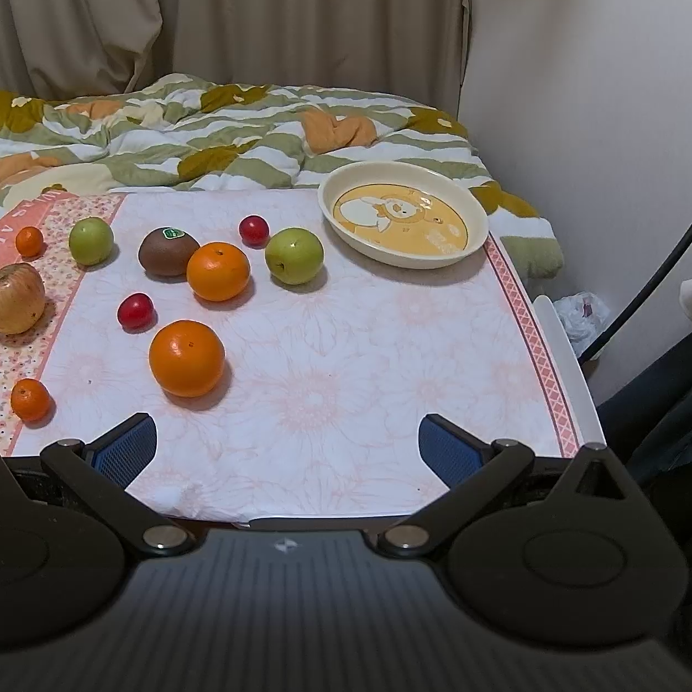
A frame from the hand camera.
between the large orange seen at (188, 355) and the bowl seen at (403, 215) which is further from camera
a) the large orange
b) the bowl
b
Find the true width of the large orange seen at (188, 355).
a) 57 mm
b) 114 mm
a
